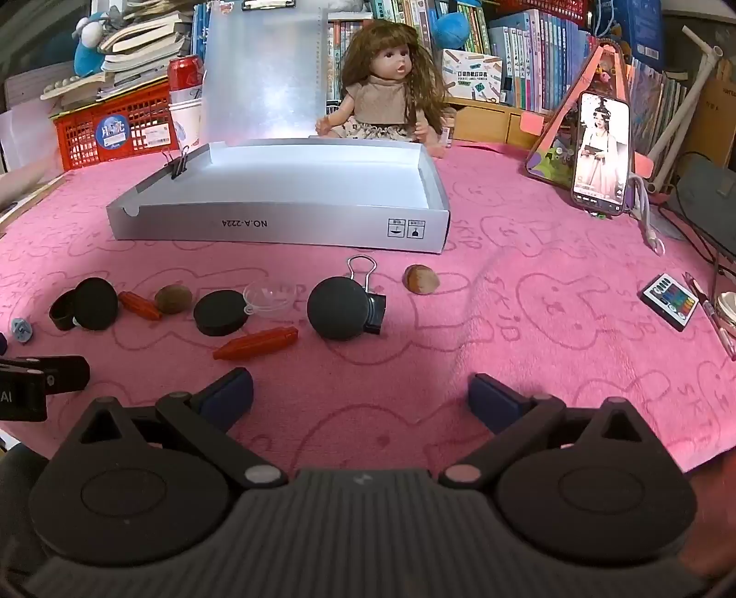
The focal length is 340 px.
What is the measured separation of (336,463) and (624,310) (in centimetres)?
24.1

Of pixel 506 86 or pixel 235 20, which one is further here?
pixel 506 86

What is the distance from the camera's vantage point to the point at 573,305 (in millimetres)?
218

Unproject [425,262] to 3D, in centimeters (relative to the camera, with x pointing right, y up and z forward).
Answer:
(4.6, 2.2, 25.0)

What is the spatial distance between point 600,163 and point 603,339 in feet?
0.993

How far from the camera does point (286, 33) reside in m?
0.482

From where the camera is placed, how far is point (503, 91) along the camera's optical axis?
54.7cm

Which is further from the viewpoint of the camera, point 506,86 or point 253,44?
point 506,86

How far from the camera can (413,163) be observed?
43.0 centimetres

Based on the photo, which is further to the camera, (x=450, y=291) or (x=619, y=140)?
(x=619, y=140)

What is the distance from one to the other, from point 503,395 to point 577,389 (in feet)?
0.275

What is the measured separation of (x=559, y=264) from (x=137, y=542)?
1.027ft

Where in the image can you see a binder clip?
[368, 295]

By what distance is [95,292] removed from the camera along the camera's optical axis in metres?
0.171

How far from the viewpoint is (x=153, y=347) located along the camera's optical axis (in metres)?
0.172

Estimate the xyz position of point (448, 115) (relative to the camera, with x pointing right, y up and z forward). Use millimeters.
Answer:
(148, 310, 531)

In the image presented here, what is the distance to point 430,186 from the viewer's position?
0.333 meters

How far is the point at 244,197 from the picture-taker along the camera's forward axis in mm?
333
